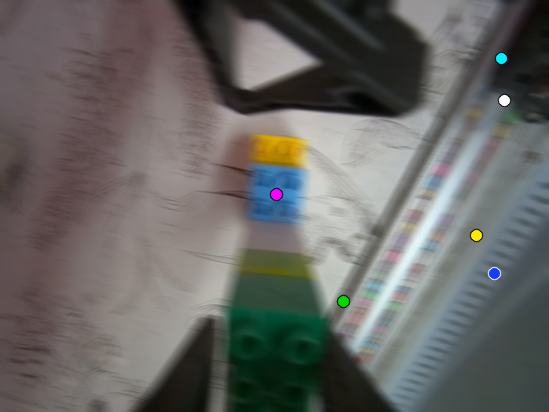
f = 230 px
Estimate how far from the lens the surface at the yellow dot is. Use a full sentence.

The z-distance from the camera to the surface at the yellow dot is 221 millimetres.

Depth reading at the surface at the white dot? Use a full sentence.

The camera's distance to the surface at the white dot comes out to 194 millimetres.

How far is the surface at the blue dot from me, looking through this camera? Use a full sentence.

The camera sees the surface at the blue dot at a depth of 234 millimetres.

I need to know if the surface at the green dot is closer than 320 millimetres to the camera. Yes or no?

yes

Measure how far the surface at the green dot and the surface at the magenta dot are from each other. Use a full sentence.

As the crow flies, the surface at the green dot to the surface at the magenta dot is 151 millimetres.

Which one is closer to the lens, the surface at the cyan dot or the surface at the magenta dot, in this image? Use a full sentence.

Of the surface at the cyan dot and the surface at the magenta dot, nearest the camera position is the surface at the magenta dot.

